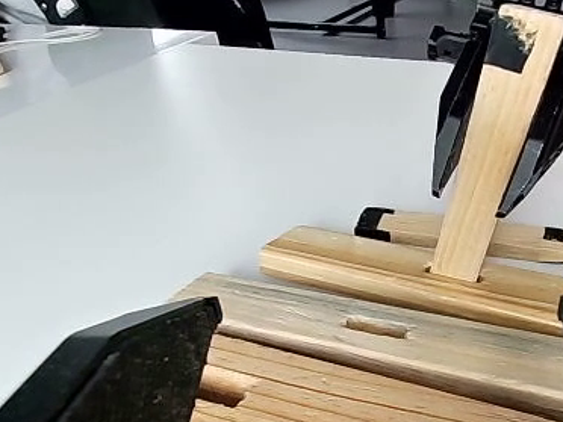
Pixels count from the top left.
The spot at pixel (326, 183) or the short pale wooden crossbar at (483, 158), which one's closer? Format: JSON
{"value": "short pale wooden crossbar at (483, 158)"}
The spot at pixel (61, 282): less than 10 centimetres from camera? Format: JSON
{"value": false}
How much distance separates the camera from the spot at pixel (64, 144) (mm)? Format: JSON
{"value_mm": 493}
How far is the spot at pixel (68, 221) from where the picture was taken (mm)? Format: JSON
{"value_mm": 370}
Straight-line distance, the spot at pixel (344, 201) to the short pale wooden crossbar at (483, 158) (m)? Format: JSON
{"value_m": 0.152}
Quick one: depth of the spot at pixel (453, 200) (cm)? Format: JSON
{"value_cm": 20.7}
